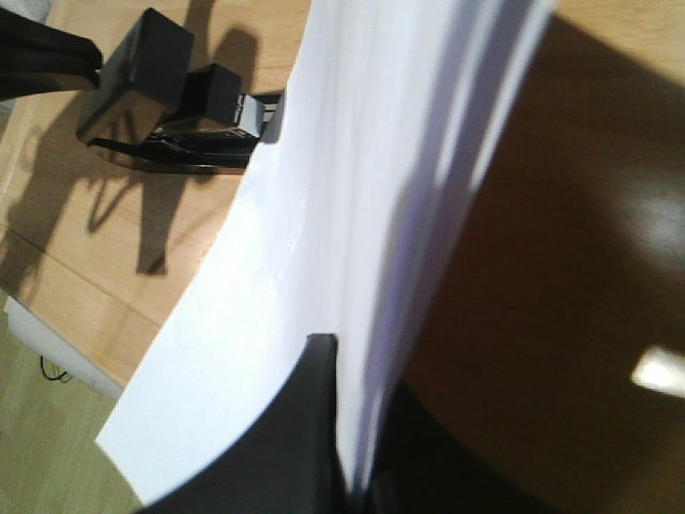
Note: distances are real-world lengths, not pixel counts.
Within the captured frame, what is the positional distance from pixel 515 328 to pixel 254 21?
0.736ft

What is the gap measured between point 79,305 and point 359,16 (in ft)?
0.839

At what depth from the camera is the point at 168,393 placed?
0.848 feet

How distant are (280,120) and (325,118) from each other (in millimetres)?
33

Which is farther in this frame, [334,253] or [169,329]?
[169,329]

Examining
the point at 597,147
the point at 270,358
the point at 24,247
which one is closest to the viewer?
the point at 597,147

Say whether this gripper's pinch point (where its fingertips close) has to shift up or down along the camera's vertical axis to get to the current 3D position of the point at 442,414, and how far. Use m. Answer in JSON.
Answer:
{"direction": "down", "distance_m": 0.032}

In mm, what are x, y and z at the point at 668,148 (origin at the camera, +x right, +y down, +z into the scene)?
(107, -31, 169)

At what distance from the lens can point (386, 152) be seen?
15.7 cm

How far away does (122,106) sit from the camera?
0.217 m

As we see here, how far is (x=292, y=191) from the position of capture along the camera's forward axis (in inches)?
9.89

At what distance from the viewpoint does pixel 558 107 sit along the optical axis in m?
0.193

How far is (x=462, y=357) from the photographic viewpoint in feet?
0.629

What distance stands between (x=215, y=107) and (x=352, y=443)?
0.558ft

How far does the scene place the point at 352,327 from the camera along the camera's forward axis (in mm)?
116

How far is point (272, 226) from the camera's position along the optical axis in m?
0.249

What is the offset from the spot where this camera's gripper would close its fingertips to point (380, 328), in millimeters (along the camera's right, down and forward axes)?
(10, -10, 4)

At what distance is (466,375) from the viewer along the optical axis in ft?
0.622

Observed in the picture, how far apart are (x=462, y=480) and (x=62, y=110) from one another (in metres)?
0.435

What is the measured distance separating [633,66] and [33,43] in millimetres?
224

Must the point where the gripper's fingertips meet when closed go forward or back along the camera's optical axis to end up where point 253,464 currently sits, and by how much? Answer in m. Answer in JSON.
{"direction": "back", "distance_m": 0.052}

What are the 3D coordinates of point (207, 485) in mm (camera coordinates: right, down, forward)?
(-15, 29, 63)

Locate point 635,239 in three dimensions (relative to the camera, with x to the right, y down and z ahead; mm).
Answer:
(96, -1, 169)

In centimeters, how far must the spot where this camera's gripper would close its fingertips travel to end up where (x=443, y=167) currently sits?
5.6

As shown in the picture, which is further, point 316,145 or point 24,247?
point 24,247

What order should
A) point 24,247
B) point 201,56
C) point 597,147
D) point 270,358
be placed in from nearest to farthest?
point 597,147 < point 270,358 < point 201,56 < point 24,247

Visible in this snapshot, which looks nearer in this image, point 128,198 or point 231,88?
point 231,88
